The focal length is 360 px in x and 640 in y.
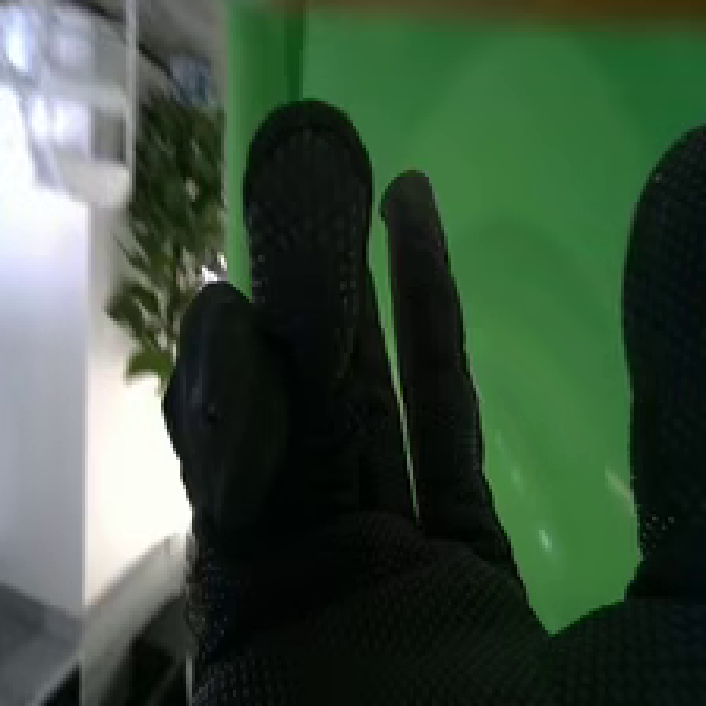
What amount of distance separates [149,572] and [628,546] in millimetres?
3195

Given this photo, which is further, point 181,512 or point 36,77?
point 181,512

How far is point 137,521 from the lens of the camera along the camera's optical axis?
277.8cm

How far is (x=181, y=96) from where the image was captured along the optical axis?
2652 mm

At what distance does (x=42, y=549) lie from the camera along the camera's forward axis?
2426mm

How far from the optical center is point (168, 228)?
259.4 centimetres

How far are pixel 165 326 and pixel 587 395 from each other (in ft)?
8.95

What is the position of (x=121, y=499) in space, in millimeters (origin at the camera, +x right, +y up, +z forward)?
(-1752, -625, 2632)

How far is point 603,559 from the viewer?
1.05 metres

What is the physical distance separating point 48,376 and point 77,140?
0.91m

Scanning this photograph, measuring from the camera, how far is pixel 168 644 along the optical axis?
8.799 feet

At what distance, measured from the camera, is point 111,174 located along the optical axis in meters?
2.25

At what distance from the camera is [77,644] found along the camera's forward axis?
2365mm

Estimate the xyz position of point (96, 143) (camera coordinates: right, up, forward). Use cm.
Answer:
(-167.2, 74.9, 226.6)

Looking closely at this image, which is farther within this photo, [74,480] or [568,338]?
[74,480]

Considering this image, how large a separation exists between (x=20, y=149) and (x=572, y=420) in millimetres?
3177

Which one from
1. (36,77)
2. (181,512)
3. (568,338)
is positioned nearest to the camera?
(568,338)

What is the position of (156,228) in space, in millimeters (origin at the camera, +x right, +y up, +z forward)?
(-1449, 497, 2560)

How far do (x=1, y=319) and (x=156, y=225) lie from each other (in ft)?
3.35

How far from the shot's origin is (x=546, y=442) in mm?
1058

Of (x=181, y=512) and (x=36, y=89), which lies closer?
(x=36, y=89)

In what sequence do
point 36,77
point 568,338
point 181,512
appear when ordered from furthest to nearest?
point 181,512, point 36,77, point 568,338

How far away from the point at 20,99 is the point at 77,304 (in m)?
0.74
